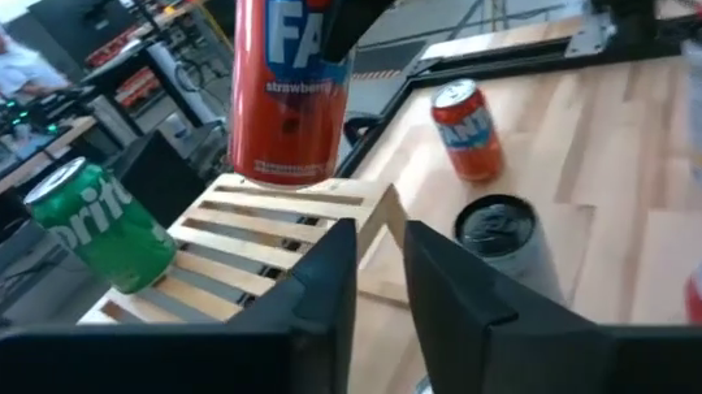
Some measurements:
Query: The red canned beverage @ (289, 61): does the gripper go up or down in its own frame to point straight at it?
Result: In the tool frame, pointing straight at the red canned beverage @ (289, 61) requires the gripper to move up.
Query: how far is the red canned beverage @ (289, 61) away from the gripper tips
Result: Right now, the red canned beverage @ (289, 61) is 4.8 in from the gripper tips.
